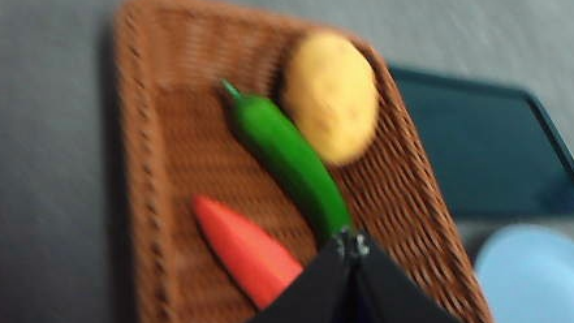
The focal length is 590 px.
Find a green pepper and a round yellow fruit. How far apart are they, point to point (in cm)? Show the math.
Green pepper: at (292, 160), depth ≈ 37.1 cm
Round yellow fruit: at (331, 97), depth ≈ 38.1 cm
Difference in the image plane ≈ 4.7 cm
Depth difference = 38.1 − 37.1 = 1.0 cm
Straight-line distance = √(difference in the image plane² + depth difference²) = √(4.7² + 1.0²) = 4.8 cm
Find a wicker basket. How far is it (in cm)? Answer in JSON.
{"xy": [159, 207], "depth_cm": 27.6}
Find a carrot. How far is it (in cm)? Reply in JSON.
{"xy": [250, 249], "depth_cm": 32.0}
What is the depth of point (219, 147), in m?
0.38
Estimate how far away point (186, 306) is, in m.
0.31
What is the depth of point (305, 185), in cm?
37.0
